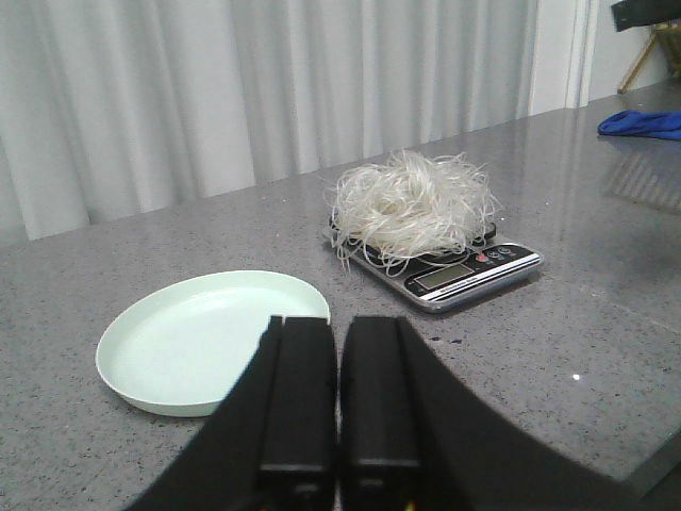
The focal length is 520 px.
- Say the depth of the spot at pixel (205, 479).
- About 0.066m
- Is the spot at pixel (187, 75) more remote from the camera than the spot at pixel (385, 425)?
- Yes
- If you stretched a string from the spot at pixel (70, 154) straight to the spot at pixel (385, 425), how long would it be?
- About 0.745m
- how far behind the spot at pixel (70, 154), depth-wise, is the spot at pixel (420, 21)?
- About 0.228m
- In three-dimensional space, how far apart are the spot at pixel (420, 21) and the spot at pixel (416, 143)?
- About 0.219m
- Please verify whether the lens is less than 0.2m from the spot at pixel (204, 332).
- No
